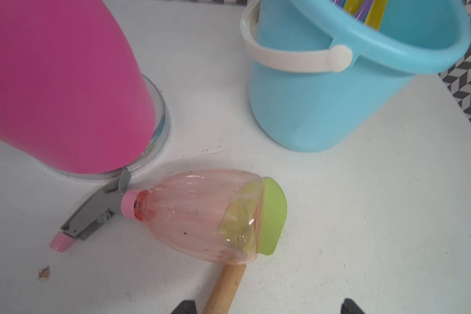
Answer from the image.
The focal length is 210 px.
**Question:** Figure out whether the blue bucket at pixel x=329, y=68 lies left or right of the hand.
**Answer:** right

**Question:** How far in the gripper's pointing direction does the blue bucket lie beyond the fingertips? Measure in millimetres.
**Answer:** 126 mm

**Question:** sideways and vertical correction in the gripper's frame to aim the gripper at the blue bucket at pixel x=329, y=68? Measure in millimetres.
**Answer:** right by 63 mm, up by 87 mm

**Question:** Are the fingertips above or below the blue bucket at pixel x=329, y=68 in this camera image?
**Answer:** below

